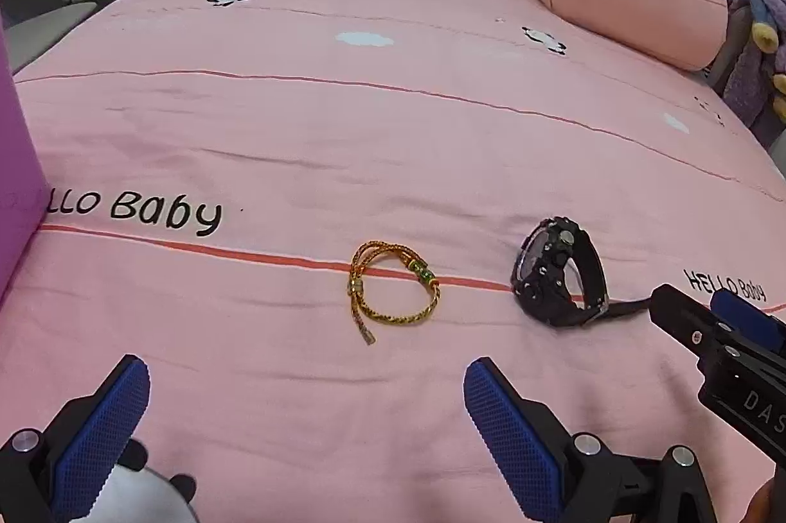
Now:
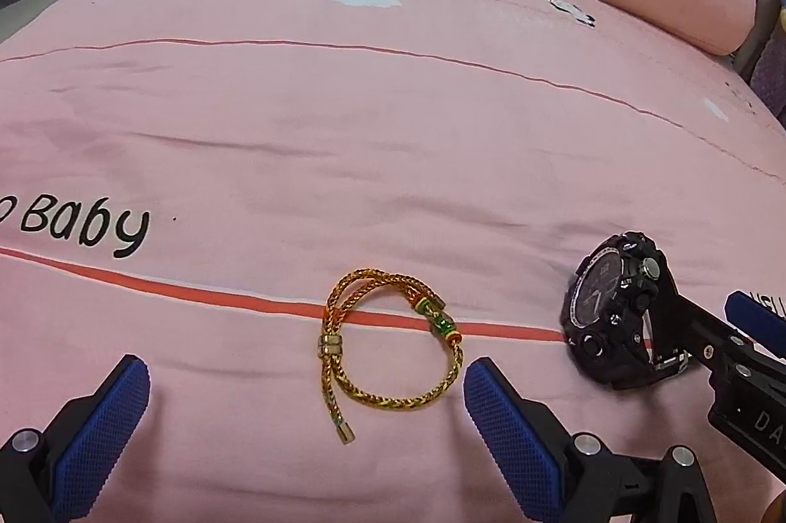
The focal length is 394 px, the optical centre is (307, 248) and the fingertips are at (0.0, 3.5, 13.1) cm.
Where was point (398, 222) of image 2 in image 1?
[394, 213]
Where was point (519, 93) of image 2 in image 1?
[488, 120]
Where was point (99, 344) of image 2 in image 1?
[196, 293]
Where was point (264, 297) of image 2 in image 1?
[310, 259]
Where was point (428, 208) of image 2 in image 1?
[416, 205]
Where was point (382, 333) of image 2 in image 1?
[387, 280]
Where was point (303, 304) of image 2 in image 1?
[336, 263]
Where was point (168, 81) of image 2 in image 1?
[214, 108]
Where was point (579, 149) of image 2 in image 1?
[533, 162]
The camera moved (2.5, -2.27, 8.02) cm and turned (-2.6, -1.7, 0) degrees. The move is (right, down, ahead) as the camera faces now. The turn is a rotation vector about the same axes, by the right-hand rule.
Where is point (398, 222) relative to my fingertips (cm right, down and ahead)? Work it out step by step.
Same point in image 1: (394, 213)
Lens distortion: small
With the camera's turn undone = (394, 213) rotated by (2.6, 1.7, 0) degrees = (407, 195)
Disparity in y = 195 - 222 = -27 px
Pixels from centre = 195 - 248 = -53 px
Depth = (focal length * move down - pixels from centre * move ahead) / disparity = (394 * (-2.27) - (-53) * 8.02) / (-27) = (-894.38 - (-425.06)) / (-27) = -469.32 / (-27) = 17.4 cm
Right of the camera = (x - centre x) * depth / focal length = (398 - 307) * 17.4 / 394 = 4.0 cm
Down from the camera = (y - centre y) * depth / focal length = (222 - 248) * 17.4 / 394 = -1.1 cm
Offset = (right, down, depth) - fingertips = (4.0, -1.1, 17.4) - (0.0, 3.5, 13.1) = (4.0, -4.6, 4.3) cm
Would closing now pinch that exact spot? no
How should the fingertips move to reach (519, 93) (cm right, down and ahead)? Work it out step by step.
Same point in image 1: (488, 120)
Lens distortion: too large to triangulate
Depth by eye: about 25.6 cm
Right of the camera: about 16.4 cm
Down from the camera: about -12.0 cm
Offset = (right, down, depth) - fingertips = (16.4, -12.0, 25.6) - (0.0, 3.5, 13.1) = (16.4, -15.5, 12.5) cm
Would closing now pinch that exact spot? no
